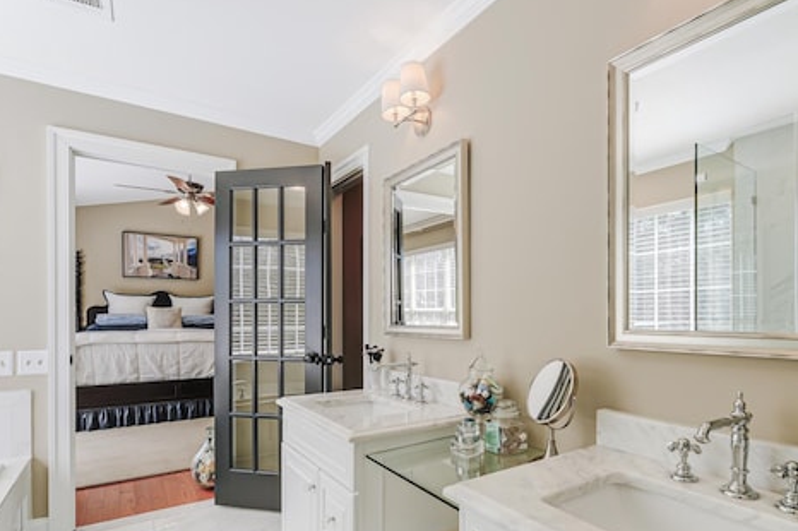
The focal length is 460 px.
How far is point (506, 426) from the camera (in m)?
1.614
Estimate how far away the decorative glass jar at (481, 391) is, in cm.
162.8
